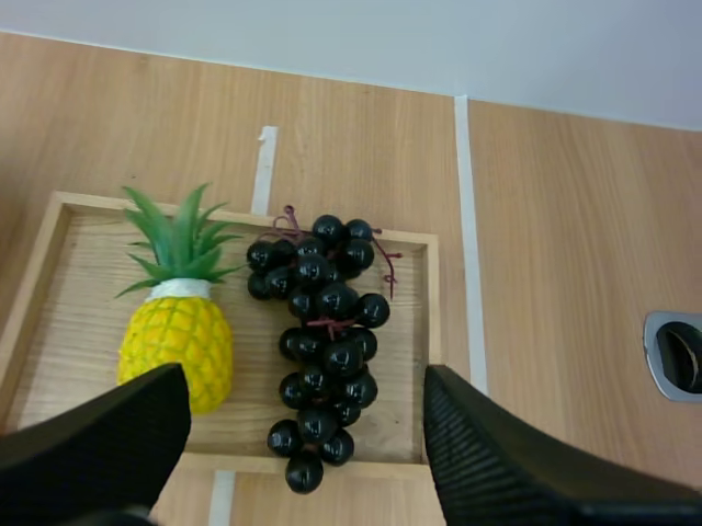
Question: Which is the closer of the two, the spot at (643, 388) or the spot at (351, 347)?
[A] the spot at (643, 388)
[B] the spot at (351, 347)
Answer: B

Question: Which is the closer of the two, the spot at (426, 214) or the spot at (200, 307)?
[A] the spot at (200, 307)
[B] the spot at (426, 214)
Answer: A

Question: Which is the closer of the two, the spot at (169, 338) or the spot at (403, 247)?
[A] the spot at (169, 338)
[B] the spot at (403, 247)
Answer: A

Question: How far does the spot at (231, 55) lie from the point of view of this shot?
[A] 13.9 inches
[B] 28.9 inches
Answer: A

